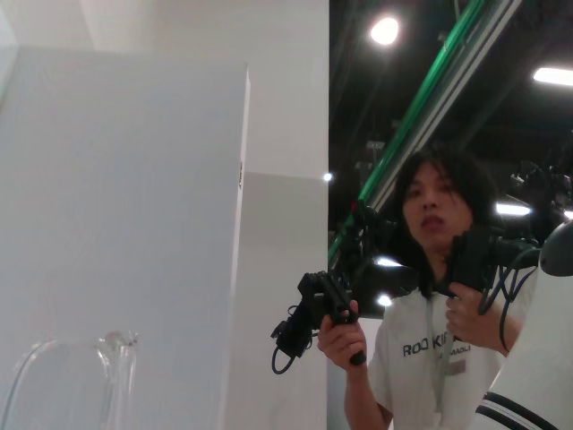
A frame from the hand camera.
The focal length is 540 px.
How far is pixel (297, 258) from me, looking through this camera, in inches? The estimated depth of pixel (297, 258) from the camera is 78.3 inches.
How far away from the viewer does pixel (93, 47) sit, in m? Seen from the camera, pixel (93, 47) lies at a depth of 1.492 metres.
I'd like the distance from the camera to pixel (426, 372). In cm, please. In this image, the depth of pixel (426, 372) is roughly 106.4 centimetres.
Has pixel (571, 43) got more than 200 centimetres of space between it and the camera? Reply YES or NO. YES.
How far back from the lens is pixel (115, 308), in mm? Measured from the camera, pixel (115, 308) is 759 millimetres away.
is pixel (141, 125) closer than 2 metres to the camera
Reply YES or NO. YES.
